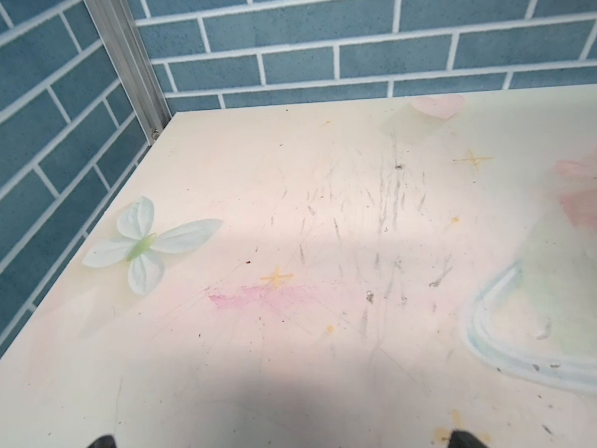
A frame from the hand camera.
Seen from the camera, the point at (481, 252) lies at a depth of 23 cm.
The distance from the point at (199, 300) to the point at (14, 172) is 23 cm.
In this image, the depth of the point at (370, 446) is roughly 16 cm.
The distance of the point at (118, 60) from the point at (132, 436) is about 41 cm.
The point at (23, 80) lies at roughly 32 cm from the camera.
The point at (481, 252) and the point at (23, 80) are 42 cm apart.
